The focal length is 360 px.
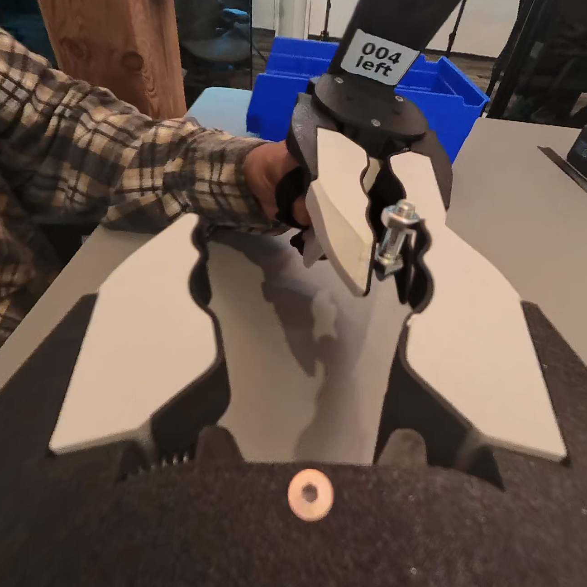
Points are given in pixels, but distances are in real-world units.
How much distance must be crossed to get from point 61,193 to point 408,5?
34.4cm

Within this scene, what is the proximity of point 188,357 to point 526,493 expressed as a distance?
0.061 meters

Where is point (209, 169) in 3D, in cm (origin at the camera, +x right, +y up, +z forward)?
(-6.9, 10.6, 29.4)

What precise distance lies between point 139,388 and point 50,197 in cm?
36.7

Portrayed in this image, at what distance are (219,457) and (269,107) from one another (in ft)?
1.427

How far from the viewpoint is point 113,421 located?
0.067 metres

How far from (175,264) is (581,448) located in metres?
0.093

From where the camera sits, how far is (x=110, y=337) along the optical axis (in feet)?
0.264

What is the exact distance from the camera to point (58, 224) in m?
0.383

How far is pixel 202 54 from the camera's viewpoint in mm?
1989

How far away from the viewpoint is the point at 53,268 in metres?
0.370

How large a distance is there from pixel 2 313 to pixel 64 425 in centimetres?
31.2

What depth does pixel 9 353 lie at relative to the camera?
0.259 meters

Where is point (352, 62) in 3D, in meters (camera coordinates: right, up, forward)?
(0.035, 0.139, 0.198)

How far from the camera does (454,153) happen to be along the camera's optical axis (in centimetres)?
45.1

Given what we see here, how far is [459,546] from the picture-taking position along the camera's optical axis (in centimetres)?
4.9

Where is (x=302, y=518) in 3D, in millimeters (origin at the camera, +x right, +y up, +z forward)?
(1, -28, 52)

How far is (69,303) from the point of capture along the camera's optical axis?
288 mm
